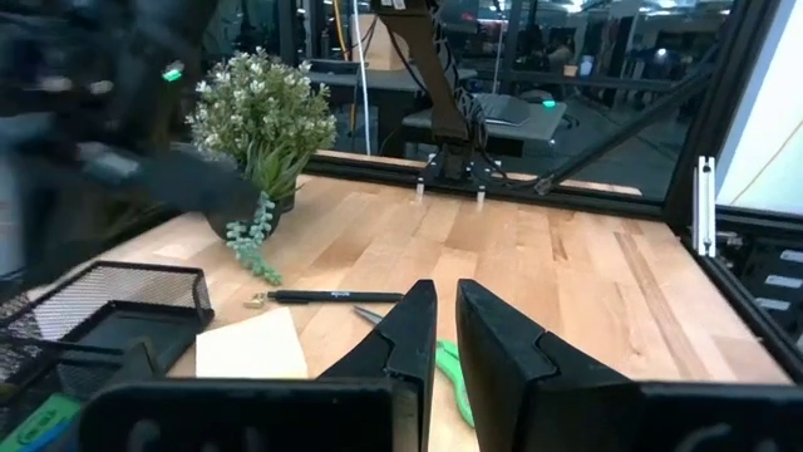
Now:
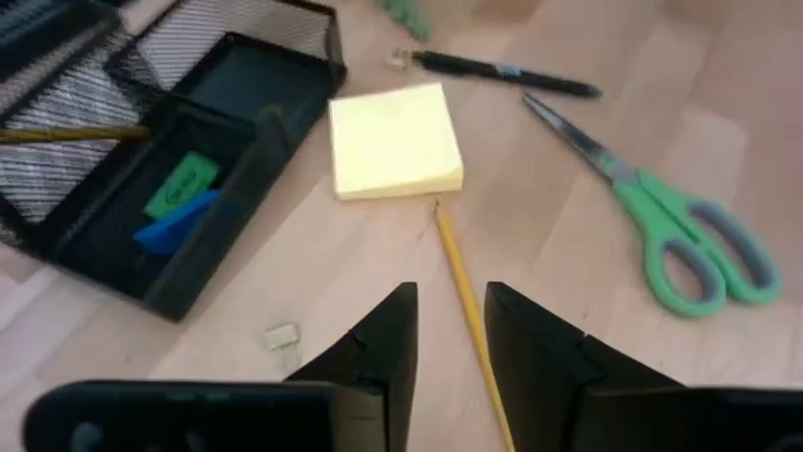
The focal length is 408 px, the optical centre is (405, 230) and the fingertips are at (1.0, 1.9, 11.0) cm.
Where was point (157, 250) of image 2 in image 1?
out of view
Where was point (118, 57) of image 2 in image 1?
[7, 321]
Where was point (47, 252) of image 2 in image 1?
out of view
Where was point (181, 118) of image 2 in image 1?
[52, 365]
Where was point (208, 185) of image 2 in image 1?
[69, 418]
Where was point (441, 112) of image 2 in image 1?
[289, 329]
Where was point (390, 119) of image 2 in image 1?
[247, 337]
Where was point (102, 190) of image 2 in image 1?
out of view
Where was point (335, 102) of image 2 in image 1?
[202, 334]
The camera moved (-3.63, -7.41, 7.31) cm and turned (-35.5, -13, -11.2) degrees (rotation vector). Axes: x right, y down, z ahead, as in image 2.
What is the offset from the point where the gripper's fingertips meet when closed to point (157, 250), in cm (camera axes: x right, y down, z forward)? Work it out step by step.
In image 1: out of view, so can't triangulate
Depth ≈ 22.1 cm
Right of the camera ≈ -13.6 cm
Down from the camera ≈ 1.1 cm
From the fingertips = (right, down, depth) − fingertips = (-13.6, 1.1, 22.1) − (1.0, 1.9, 11.0) = (-14.6, -0.8, 11.1) cm
Between the fingers? no
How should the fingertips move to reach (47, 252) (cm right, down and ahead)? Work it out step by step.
In image 1: out of view, so can't triangulate
Depth ≈ 21.5 cm
Right of the camera ≈ -19.2 cm
Down from the camera ≈ 1.2 cm
From the fingertips = (right, down, depth) − fingertips = (-19.2, 1.2, 21.5) − (1.0, 1.9, 11.0) = (-20.2, -0.7, 10.5) cm
Between the fingers? no
